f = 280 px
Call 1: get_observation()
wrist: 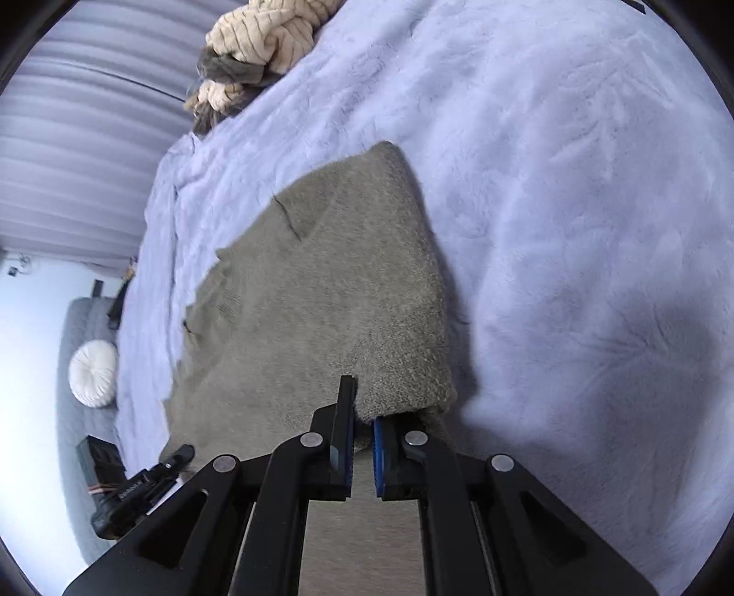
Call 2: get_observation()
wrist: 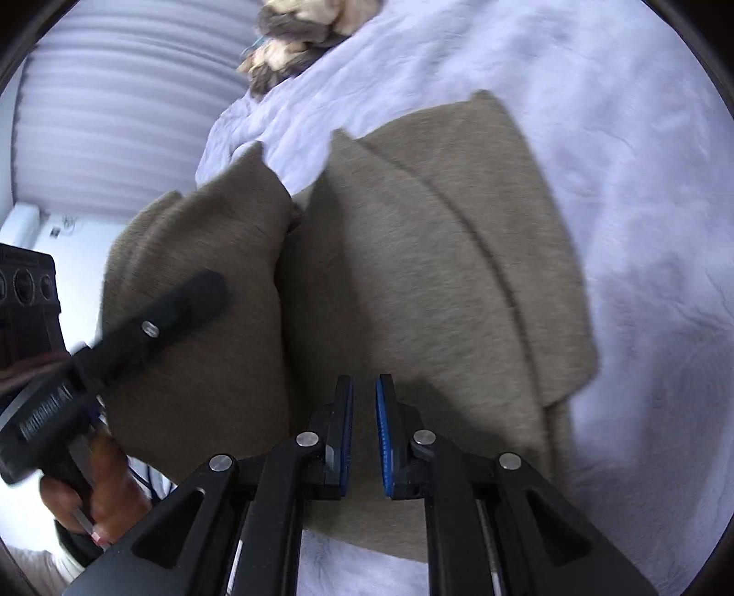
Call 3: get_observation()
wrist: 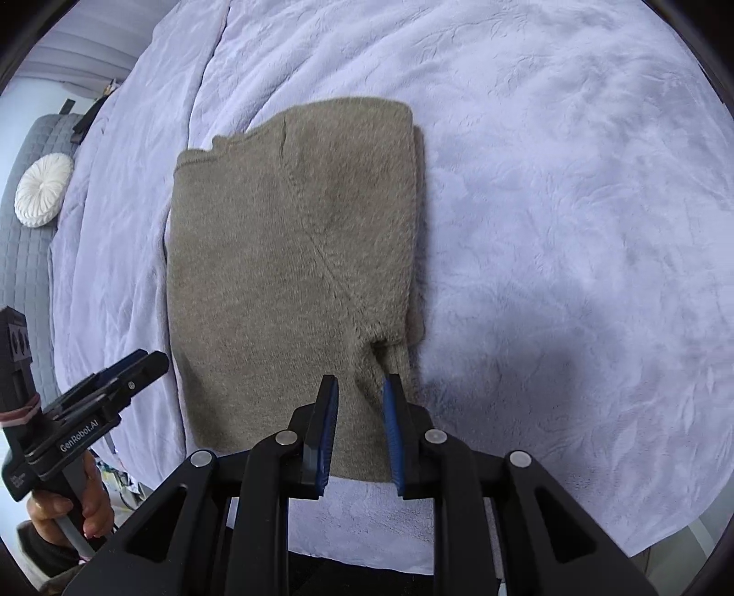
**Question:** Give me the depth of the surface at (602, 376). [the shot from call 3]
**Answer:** 4.6 in

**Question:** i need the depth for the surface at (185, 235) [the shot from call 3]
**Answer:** 7.7 in

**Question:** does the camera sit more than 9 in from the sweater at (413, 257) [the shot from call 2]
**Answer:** no

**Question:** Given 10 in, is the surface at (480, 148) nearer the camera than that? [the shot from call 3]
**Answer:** yes

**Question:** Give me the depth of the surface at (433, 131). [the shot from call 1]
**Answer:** 5.0 in

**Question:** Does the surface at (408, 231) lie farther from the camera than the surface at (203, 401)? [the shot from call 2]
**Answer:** yes

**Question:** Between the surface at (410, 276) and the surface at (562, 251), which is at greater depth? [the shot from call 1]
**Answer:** the surface at (410, 276)

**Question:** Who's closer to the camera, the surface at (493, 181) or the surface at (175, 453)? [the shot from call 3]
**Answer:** the surface at (493, 181)

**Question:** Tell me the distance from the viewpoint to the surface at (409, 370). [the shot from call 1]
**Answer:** 4.1 in

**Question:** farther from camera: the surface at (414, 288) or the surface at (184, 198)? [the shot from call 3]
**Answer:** the surface at (184, 198)

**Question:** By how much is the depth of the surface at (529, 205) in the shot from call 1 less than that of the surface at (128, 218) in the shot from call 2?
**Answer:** 58.7 in

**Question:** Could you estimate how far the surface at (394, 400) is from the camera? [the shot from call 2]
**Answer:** 3.6 in

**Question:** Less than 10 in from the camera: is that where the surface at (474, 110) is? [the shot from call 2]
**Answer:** yes

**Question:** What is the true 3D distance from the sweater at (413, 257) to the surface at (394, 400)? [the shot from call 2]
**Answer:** 2.8 in

